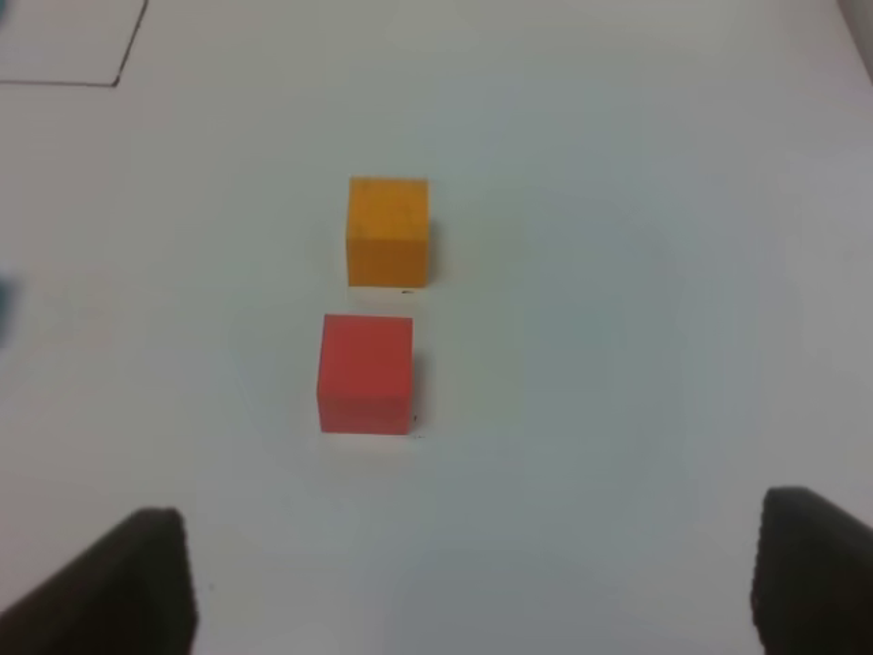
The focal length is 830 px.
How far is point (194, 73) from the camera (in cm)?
54.1
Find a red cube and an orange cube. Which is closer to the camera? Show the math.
Red cube: pixel (364, 369), depth ≈ 36.3 cm
Orange cube: pixel (386, 231), depth ≈ 41.0 cm
Compare the depths: 36.3 < 41.0
Closer to the camera: red cube
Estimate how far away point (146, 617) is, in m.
0.103
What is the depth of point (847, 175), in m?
0.527
